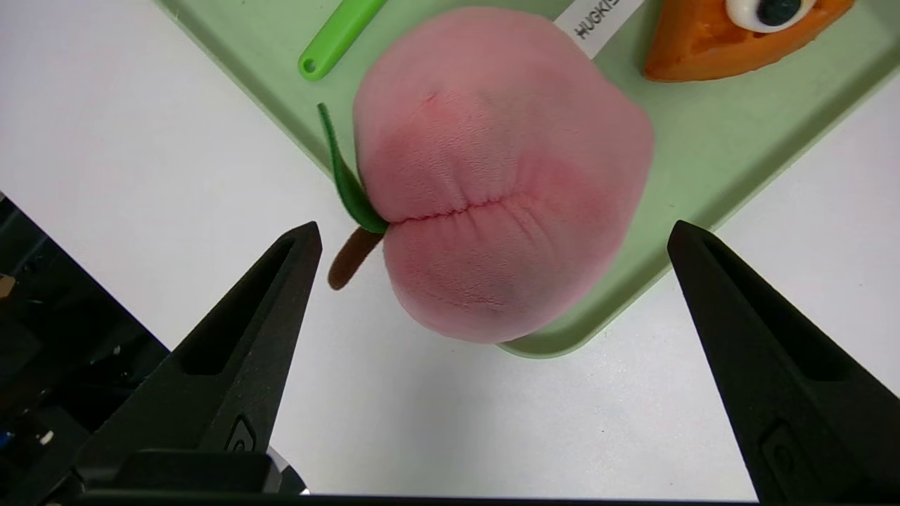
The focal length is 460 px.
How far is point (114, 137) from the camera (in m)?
0.235
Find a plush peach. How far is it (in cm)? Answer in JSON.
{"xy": [504, 141], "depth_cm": 13.9}
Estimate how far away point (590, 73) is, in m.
0.159
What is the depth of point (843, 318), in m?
0.229
